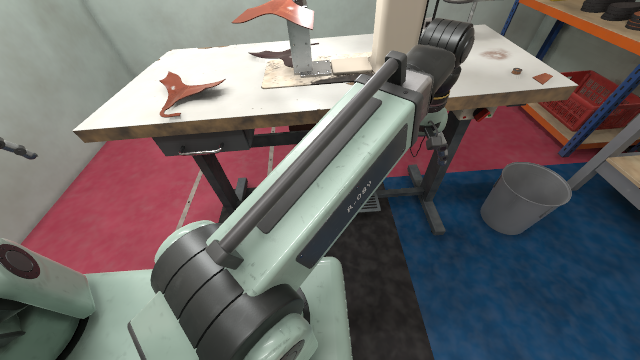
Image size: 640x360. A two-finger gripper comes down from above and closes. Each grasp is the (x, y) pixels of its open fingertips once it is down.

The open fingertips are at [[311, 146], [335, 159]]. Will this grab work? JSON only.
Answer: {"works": true}

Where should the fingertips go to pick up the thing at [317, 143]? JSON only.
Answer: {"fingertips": [[308, 138], [343, 165]]}

